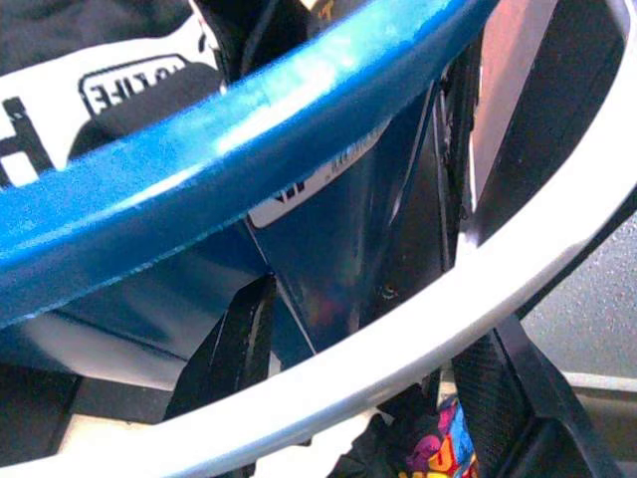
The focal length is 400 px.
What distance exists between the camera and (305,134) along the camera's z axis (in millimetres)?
60

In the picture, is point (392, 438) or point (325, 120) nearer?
point (325, 120)

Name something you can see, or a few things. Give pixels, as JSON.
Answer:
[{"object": "white handle", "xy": [418, 319]}]

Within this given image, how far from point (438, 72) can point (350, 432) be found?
742 mm

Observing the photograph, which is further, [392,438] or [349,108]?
[392,438]

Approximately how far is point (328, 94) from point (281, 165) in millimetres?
13

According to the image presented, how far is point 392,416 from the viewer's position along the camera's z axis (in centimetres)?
68.2

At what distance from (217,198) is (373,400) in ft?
0.125

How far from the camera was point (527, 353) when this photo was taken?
7.4cm

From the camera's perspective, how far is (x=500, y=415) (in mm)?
73

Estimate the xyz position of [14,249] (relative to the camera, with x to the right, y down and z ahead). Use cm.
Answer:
(-4.1, 0.2, 5.4)

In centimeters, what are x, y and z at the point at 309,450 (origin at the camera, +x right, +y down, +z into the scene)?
(-1.5, 37.7, 69.3)

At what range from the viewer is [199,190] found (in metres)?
0.058

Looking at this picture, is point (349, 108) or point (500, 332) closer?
point (349, 108)

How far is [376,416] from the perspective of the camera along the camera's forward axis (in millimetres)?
695

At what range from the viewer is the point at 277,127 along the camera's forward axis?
0.061m

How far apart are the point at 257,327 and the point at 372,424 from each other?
2.293 ft

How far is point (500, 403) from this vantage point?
0.073 metres
